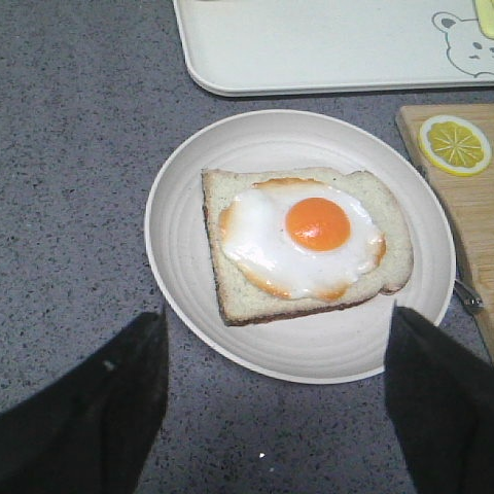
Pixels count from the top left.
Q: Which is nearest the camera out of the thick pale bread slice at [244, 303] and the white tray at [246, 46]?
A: thick pale bread slice
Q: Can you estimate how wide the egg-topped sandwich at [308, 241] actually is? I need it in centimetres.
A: 13.3
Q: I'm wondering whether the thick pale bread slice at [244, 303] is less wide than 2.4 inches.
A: Nope.
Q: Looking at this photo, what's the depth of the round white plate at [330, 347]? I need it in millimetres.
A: 302
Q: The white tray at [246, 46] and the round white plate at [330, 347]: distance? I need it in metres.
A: 0.273
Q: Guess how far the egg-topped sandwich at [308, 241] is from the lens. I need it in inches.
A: 12.3
